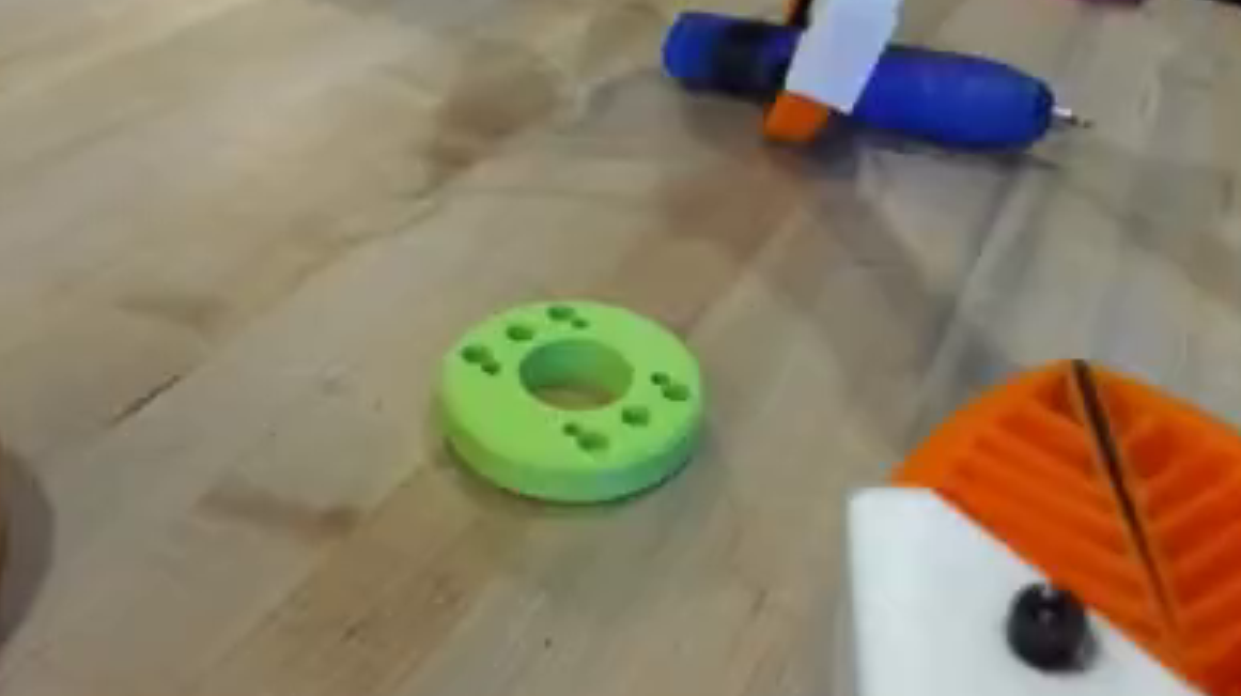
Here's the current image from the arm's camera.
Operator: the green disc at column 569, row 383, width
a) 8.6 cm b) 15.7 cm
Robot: a) 8.6 cm
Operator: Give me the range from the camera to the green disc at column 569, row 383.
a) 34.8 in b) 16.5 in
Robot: b) 16.5 in
